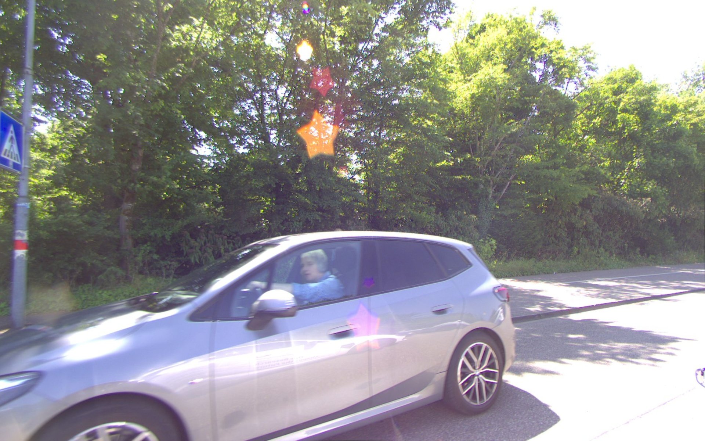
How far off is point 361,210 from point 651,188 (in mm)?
17624

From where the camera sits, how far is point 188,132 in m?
11.0

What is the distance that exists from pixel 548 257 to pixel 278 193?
40.1ft

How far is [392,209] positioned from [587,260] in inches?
387

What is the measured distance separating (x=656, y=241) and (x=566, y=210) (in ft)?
23.0

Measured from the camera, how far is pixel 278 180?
10424 millimetres

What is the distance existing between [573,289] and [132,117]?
12.2 meters

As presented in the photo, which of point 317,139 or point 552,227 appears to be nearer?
point 317,139

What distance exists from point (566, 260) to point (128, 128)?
1652cm

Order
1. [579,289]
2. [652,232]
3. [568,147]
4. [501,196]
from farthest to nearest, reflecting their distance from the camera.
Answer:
[568,147], [652,232], [501,196], [579,289]

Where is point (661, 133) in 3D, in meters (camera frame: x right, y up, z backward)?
(18.22, 5.09, -21.49)

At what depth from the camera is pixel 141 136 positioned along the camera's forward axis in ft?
28.4

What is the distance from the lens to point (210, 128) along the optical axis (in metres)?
10.5

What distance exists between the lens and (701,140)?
26674 mm

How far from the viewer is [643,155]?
20.6 metres

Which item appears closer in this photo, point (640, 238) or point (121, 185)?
point (121, 185)

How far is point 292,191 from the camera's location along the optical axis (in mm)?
11644

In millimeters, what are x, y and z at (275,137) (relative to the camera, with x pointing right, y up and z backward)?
(-2638, 2731, -11970)

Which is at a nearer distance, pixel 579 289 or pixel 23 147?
pixel 23 147

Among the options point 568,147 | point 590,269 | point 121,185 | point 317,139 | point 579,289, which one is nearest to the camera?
point 121,185

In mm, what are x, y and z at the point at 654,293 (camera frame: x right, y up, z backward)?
(8169, -1841, -9877)

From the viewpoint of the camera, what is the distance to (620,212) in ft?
68.1

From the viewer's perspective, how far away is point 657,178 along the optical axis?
2177 cm
